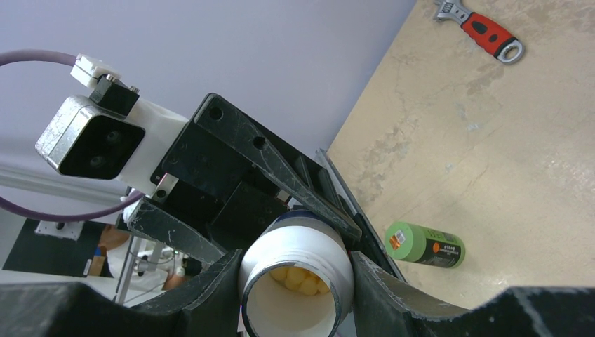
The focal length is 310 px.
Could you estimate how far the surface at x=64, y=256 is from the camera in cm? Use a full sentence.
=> From the lens, the surface at x=64, y=256 is about 101 centimeters away.
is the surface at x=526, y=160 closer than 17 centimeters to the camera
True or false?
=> false
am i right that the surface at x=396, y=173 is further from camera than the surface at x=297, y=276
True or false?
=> true
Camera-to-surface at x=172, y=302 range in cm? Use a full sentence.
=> From the lens, the surface at x=172, y=302 is about 7 centimeters away.
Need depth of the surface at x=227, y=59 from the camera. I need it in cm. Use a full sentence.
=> The estimated depth of the surface at x=227, y=59 from the camera is 65 centimeters.
